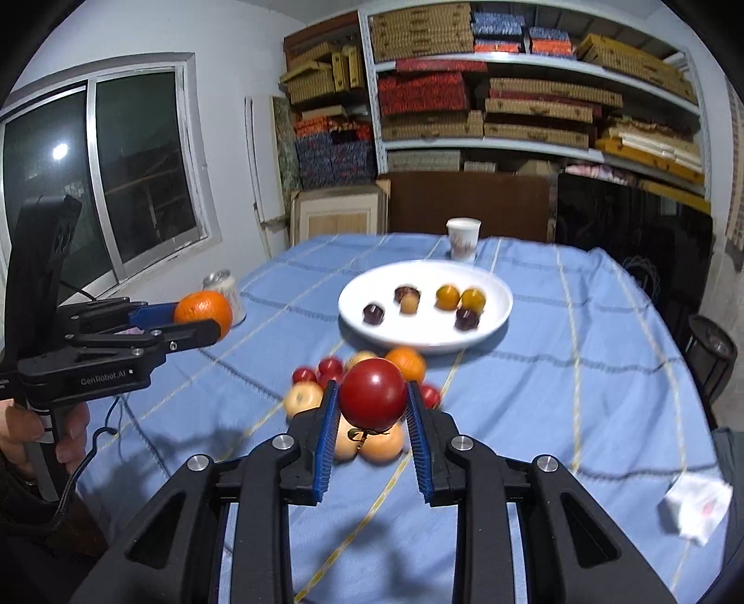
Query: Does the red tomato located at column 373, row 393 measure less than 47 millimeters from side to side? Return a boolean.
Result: true
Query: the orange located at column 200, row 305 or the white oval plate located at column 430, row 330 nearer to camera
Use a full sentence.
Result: Between the white oval plate located at column 430, row 330 and the orange located at column 200, row 305, the nearer to the camera turns out to be the orange.
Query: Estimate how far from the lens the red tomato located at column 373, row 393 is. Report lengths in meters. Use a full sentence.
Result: Measured from the camera, the red tomato located at column 373, row 393 is 0.107 meters away.
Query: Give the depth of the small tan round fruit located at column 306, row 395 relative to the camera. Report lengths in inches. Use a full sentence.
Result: Along the camera's viewing axis, the small tan round fruit located at column 306, row 395 is 10.7 inches out.
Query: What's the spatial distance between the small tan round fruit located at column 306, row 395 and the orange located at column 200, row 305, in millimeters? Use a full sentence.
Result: The actual distance between the small tan round fruit located at column 306, row 395 and the orange located at column 200, row 305 is close to 141 millimeters.
